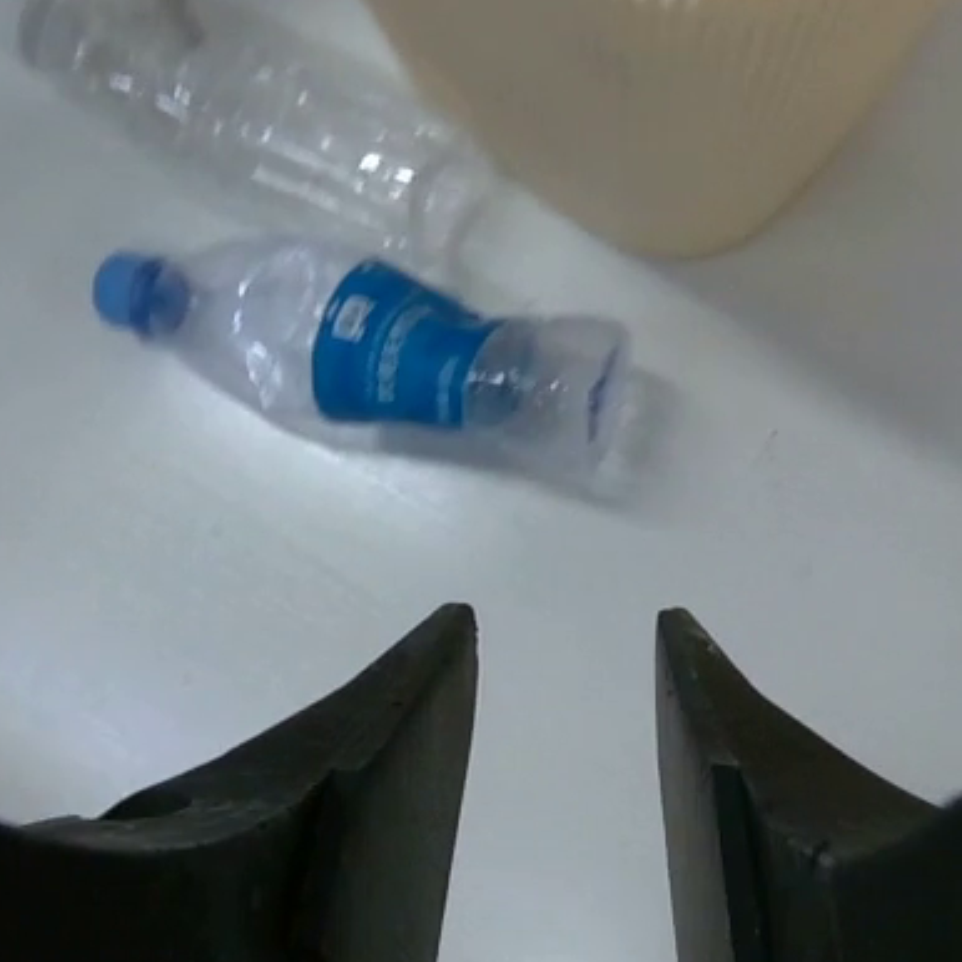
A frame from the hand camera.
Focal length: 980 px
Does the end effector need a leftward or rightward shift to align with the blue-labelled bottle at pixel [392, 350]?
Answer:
Left
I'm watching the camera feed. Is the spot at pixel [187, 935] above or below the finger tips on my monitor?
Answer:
Below
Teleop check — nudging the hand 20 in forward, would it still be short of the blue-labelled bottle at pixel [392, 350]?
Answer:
No
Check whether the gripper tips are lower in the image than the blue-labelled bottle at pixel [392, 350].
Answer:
Yes
